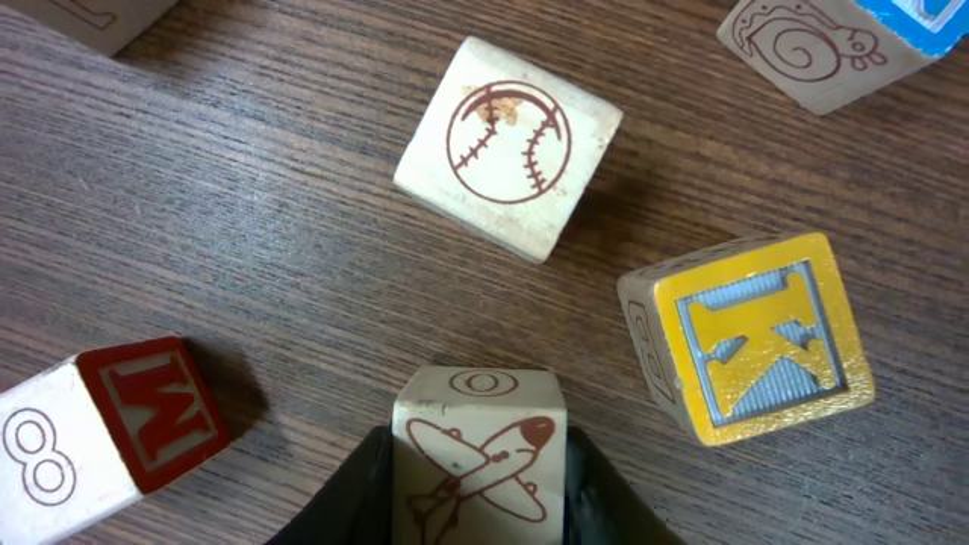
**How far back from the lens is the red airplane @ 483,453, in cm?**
8.3 cm

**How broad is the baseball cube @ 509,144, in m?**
0.030 m

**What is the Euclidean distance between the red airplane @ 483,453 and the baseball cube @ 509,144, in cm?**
5.2 cm

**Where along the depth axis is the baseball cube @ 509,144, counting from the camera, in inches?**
3.2 in

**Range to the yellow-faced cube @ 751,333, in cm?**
8.0 cm

